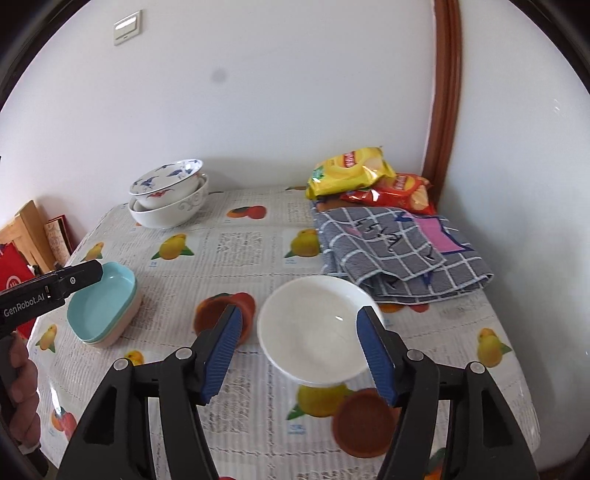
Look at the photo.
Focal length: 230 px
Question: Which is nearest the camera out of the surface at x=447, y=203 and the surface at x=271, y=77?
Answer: the surface at x=271, y=77

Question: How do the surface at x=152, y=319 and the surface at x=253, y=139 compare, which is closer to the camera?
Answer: the surface at x=152, y=319

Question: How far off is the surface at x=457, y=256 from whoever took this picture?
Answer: 0.308 m

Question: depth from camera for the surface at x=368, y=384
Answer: 0.212 m

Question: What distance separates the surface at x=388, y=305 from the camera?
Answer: 0.291 m

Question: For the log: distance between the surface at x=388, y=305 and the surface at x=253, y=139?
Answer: 0.468 m

